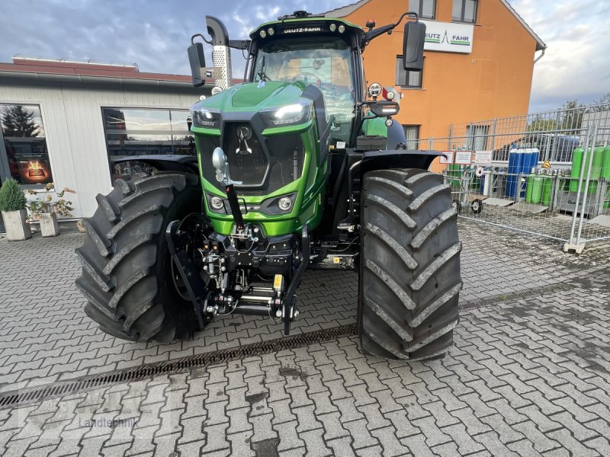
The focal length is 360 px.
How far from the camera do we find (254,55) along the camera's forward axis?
12.9 feet

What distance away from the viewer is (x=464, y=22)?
16.3m

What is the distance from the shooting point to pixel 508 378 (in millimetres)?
2654

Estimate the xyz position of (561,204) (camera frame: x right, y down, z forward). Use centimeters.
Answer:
(603, -56, 841)

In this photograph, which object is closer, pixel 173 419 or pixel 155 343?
pixel 173 419

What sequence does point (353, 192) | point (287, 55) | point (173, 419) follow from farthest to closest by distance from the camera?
point (287, 55)
point (353, 192)
point (173, 419)

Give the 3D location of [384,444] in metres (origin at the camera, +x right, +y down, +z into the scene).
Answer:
(0.46, 1.26, 2.08)

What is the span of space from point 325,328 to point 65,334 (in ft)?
8.18

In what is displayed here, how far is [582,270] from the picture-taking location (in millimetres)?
4996

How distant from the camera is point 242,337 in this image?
328 cm

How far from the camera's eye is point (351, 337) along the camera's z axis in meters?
3.25

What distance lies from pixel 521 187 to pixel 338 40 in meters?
7.32

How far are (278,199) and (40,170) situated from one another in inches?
306

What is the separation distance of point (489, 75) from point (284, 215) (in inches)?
723

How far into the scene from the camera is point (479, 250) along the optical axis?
20.0 ft

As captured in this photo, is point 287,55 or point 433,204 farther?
point 287,55

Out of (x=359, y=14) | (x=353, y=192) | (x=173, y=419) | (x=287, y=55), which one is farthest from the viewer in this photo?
(x=359, y=14)

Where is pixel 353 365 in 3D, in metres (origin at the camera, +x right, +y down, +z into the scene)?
(0.38, 1.08, 2.80)

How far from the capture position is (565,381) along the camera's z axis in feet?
8.57

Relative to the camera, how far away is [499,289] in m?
4.39

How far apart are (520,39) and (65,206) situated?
791 inches

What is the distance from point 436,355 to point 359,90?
266cm

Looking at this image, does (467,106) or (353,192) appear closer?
(353,192)
